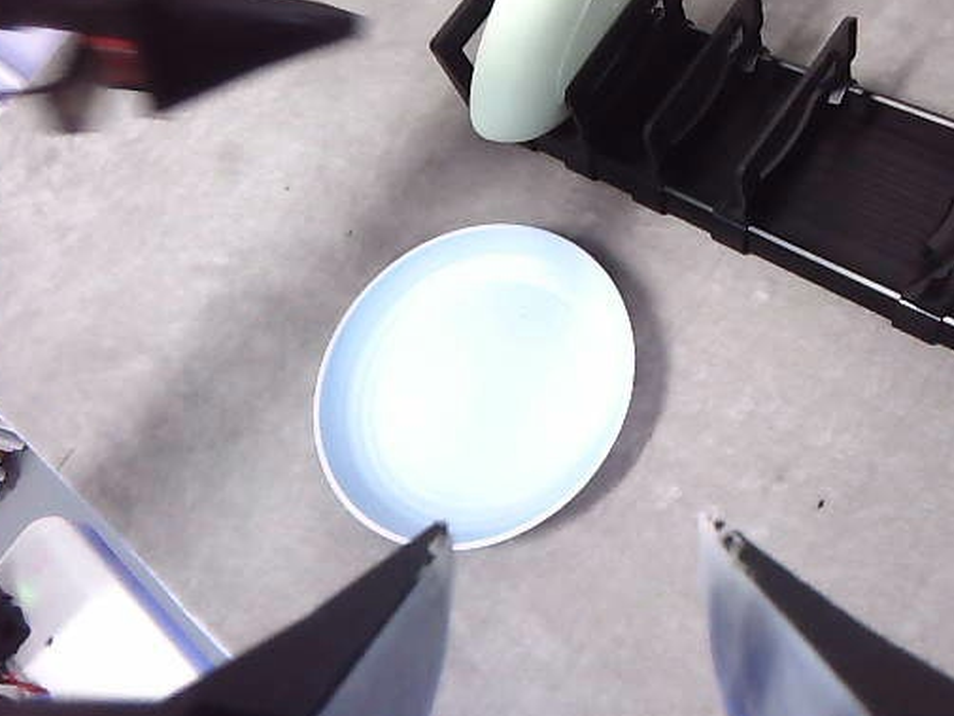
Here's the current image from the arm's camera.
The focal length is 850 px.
1. 30 in forward along the gripper axis — would that still leave it short of the plate @ x=477, y=371? True or false?
false
2. How far should you strafe to line up with the plate @ x=477, y=371? Measure in inches. Number only. Use signs: + is right.
-2.7
